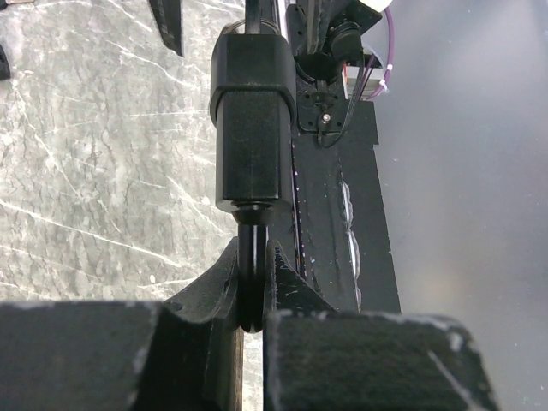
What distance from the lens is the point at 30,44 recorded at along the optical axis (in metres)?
0.41

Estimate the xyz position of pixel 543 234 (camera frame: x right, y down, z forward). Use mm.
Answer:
(390, 38, 477)

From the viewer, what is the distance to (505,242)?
462 mm

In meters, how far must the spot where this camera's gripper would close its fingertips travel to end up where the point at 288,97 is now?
0.07

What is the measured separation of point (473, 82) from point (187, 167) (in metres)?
0.46

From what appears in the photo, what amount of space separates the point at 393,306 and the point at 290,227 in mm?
159

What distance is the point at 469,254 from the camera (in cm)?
44.7

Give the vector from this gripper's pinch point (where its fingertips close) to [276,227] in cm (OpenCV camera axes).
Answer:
(1.1, 0.6, 26.4)

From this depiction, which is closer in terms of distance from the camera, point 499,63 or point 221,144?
point 221,144

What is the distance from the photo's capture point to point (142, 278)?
36.8 centimetres

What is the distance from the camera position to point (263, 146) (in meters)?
0.09

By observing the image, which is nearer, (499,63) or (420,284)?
(420,284)

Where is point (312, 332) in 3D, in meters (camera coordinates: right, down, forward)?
(0.004, 0.012, 0.033)

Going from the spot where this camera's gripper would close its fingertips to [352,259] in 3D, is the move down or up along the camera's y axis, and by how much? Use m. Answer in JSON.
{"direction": "down", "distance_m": 0.046}

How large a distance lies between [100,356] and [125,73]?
1.516ft

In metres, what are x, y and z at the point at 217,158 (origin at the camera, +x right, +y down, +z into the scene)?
(-0.016, -0.014, 0.096)

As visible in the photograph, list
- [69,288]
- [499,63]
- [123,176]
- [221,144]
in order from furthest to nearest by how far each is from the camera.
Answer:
[499,63], [123,176], [69,288], [221,144]

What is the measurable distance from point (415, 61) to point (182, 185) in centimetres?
39.4

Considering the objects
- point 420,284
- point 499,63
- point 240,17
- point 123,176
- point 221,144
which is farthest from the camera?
point 499,63

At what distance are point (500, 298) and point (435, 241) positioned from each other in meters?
0.12

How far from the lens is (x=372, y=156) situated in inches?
17.80

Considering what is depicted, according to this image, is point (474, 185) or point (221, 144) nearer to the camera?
point (221, 144)

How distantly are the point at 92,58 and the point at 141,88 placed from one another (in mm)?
71

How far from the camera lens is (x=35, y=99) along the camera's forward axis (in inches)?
15.42

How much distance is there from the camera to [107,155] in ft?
1.29

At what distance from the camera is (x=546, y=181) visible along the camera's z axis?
502 millimetres

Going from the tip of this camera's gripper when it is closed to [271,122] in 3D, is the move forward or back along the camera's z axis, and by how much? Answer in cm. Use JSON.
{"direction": "back", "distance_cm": 5.6}
